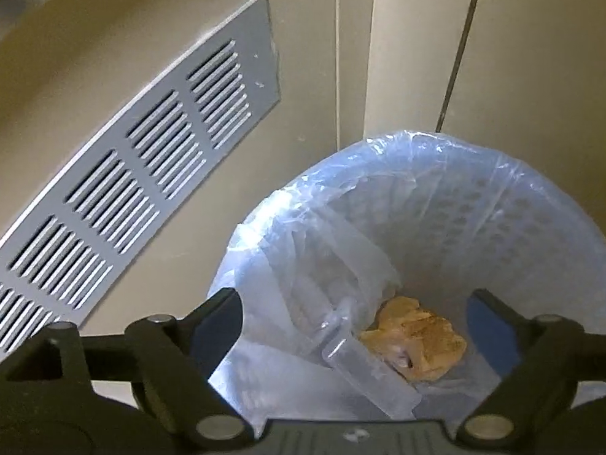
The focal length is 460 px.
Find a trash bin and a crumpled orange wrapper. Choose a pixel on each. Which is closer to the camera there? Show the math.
Trash bin: pixel (546, 226), depth: about 27.4 cm
Crumpled orange wrapper: pixel (417, 343), depth: about 37.7 cm
Compare the depths: 27.4 < 37.7
Closer: trash bin
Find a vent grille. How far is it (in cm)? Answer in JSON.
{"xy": [121, 214], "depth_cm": 19.1}
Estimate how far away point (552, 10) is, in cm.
22.3
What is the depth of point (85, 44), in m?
0.129
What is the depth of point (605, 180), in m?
0.284
